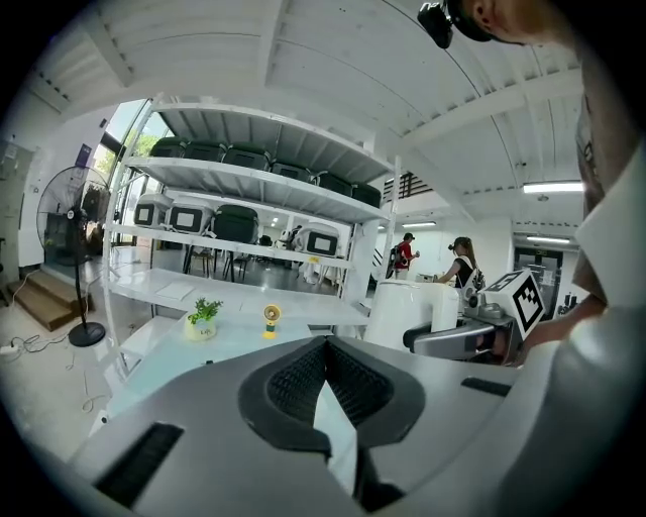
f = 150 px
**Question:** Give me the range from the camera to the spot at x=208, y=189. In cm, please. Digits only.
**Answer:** 109.6

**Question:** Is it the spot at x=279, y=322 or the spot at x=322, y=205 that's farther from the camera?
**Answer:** spot at x=322, y=205

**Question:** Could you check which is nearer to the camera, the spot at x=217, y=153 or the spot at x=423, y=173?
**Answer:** spot at x=217, y=153

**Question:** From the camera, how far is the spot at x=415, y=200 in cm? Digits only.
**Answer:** 386.9

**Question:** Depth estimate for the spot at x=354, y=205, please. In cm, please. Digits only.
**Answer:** 100.1

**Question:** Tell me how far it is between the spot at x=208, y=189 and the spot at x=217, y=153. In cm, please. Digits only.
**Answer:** 48.1

